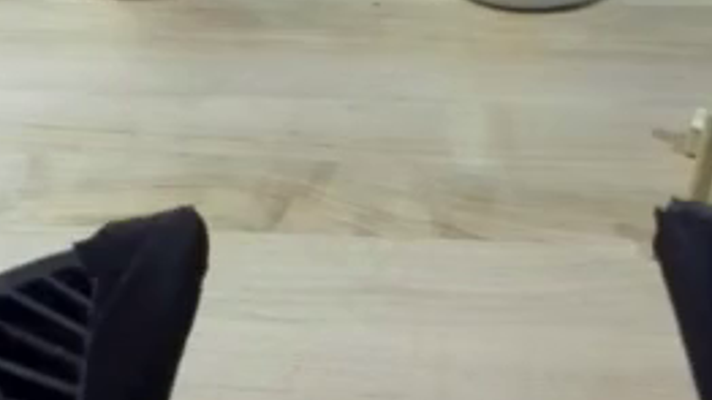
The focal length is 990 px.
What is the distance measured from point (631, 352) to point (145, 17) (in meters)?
0.320

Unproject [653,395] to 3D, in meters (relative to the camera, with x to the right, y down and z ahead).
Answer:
(0.103, 0.067, 0.339)

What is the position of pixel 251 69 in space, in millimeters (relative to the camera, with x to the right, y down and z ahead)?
(-52, -65, 498)

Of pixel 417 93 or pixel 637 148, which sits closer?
pixel 637 148

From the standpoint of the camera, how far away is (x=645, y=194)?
1.354 ft

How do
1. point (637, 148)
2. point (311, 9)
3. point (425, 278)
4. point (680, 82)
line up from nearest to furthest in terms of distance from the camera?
point (425, 278), point (637, 148), point (680, 82), point (311, 9)

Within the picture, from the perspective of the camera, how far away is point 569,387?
0.344 metres

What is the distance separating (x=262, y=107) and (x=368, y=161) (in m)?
0.066

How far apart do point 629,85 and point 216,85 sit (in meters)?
0.200

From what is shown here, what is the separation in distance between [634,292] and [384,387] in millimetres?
103

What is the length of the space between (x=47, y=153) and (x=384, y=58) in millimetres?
166

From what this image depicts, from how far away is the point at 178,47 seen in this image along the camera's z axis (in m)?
0.514

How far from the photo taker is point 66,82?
1.629 feet

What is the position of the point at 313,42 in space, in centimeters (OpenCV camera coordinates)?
(-2.1, -8.1, 51.2)

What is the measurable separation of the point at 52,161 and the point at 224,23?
0.127 metres

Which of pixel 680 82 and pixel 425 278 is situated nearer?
pixel 425 278

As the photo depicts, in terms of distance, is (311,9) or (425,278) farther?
(311,9)

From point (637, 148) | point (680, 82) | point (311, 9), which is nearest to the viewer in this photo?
point (637, 148)

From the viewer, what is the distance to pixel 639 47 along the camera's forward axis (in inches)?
19.36

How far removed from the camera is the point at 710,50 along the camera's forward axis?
48.8 cm

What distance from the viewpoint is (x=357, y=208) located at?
41.8 cm

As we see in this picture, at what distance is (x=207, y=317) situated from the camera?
379 millimetres

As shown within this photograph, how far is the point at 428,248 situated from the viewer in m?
0.398
